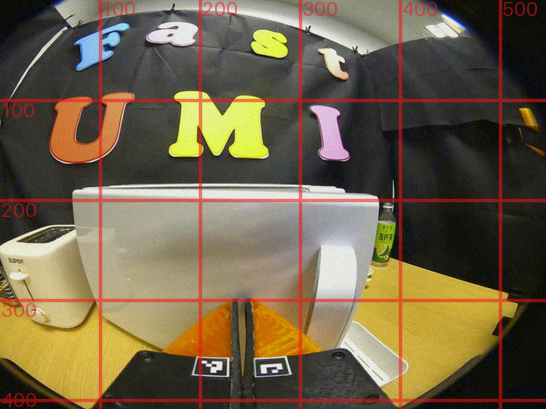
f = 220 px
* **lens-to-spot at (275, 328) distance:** 10.0 cm.
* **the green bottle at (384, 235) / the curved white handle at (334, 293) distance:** 49.0 cm.
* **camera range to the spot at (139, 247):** 14.6 cm.
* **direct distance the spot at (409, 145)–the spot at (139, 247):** 120.7 cm.
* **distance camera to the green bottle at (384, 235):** 52.0 cm.
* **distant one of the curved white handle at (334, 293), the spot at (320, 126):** The spot at (320, 126).
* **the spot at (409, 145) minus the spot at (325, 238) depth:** 77.5 cm.
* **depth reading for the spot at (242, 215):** 13.5 cm.
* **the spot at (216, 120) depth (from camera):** 63.9 cm.
